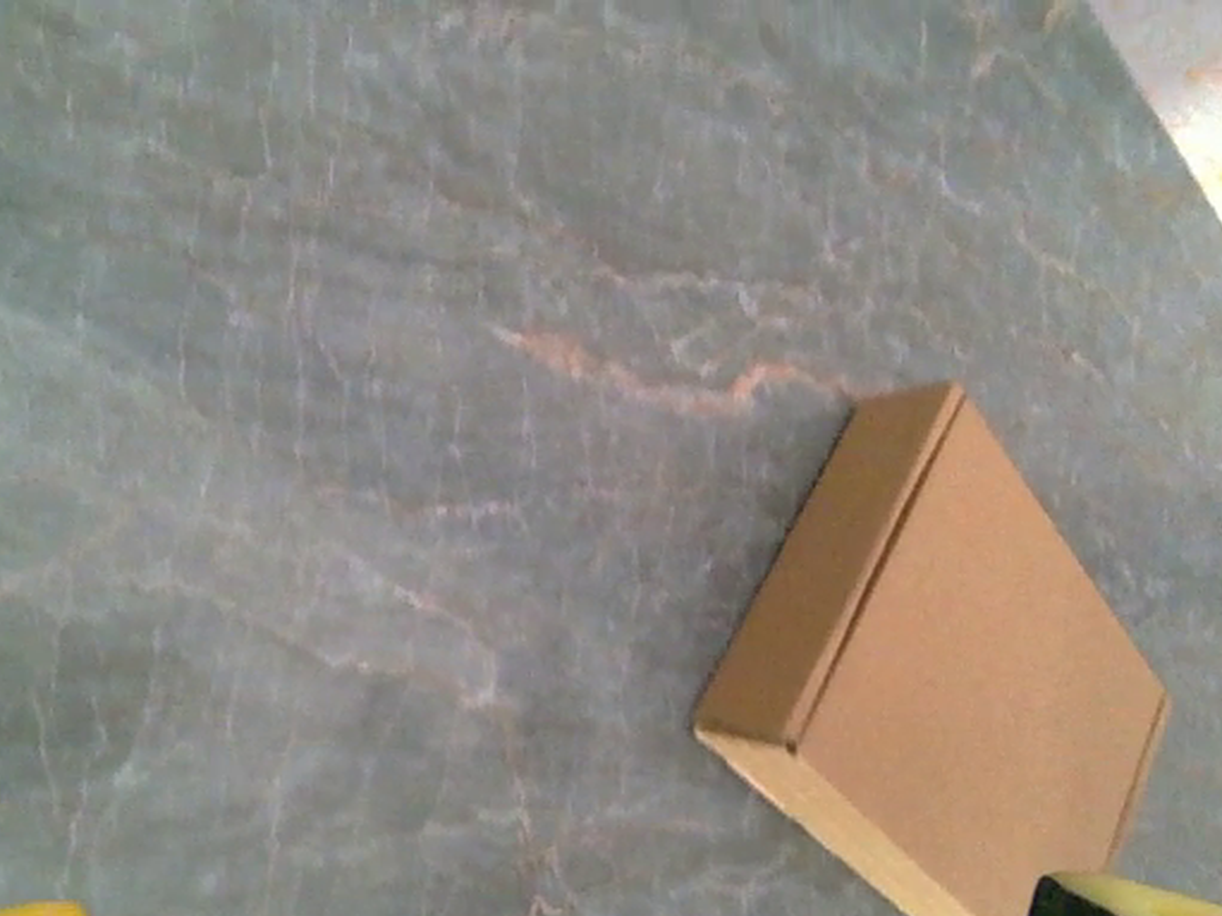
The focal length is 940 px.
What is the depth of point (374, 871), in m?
0.248
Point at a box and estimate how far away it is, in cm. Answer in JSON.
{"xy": [929, 687], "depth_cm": 30.9}
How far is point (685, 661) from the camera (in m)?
0.307
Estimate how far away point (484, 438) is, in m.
0.263
